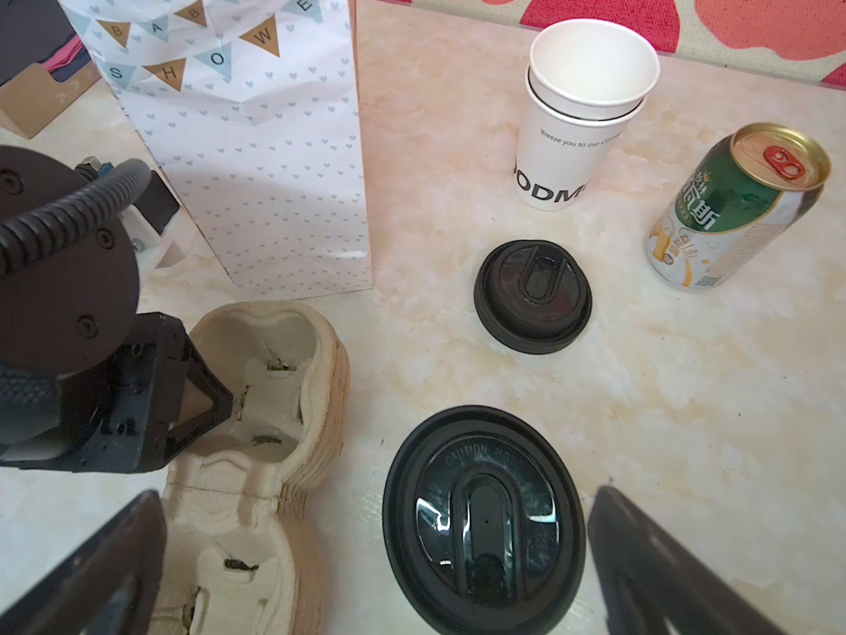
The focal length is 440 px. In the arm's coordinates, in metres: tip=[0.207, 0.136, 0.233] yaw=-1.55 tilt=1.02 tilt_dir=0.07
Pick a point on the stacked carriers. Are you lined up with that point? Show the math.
Stacked carriers: pixel (329, 405)
Where the gripper would land if it went straight down: (389, 528)
Error right in the image ≈ -0.032 m
Error up in the image ≈ 0.056 m
Image right, in the arm's axes = (cos(yaw), sin(yaw)) = (cos(-1.55), sin(-1.55)) = (0.021, -1.000)
Image up, in the arm's axes = (-sin(yaw), cos(yaw)) = (1.000, 0.021)
Move = error right × image right + error up × image up = -0.032 × (0.021, -1.000) + 0.056 × (1.000, 0.021) = (0.055, 0.033) m
Target = tip + move = (0.207, 0.136) + (0.055, 0.033) = (0.262, 0.169) m
Length of the move = √(0.055² + 0.033²) = 0.064 m
Lined up (within 0.02 m)? 0.064 ≥ 0.02, so no
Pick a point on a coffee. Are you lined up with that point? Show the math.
Coffee: pixel (483, 526)
Where the gripper would land if it went straight down: (389, 528)
Error right in the image ≈ 0.039 m
Error up in the image ≈ 0.000 m
Image right, in the arm's axes = (cos(yaw), sin(yaw)) = (cos(-1.55), sin(-1.55)) = (0.021, -1.000)
Image up, in the arm's axes = (-sin(yaw), cos(yaw)) = (1.000, 0.021)
Move = error right × image right + error up × image up = 0.039 × (0.021, -1.000) + 0.000 × (1.000, 0.021) = (0.001, -0.039) m
Target = tip + move = (0.207, 0.136) + (0.001, -0.039) = (0.208, 0.097) m
Length of the move = √(0.001² + (-0.039)²) = 0.039 m
Lined up (within 0.02 m)? 0.039 ≥ 0.02, so no
